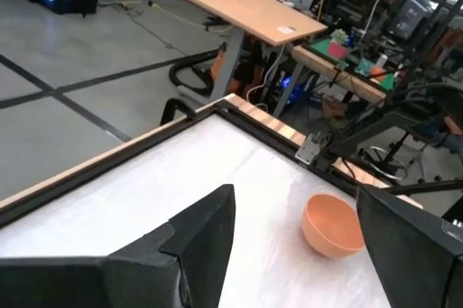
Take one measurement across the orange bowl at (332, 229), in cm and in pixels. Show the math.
Physical size: about 15.1 cm
Edge pixels: (320, 194), (341, 257)
Size in pixels = sqrt((341 - 320)^2 + (257 - 194)^2) = 66 px
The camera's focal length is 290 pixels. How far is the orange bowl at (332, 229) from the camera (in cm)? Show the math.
Distance from the camera = focal length * physical size / size in pixels = 290 * 15.1 / 66 = 66.3 cm
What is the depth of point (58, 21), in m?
2.876
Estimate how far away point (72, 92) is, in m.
2.072
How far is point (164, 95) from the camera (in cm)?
257.1
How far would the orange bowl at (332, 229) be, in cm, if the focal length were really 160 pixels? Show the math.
Distance from the camera = focal length * physical size / size in pixels = 160 * 15.1 / 66 = 36.6 cm
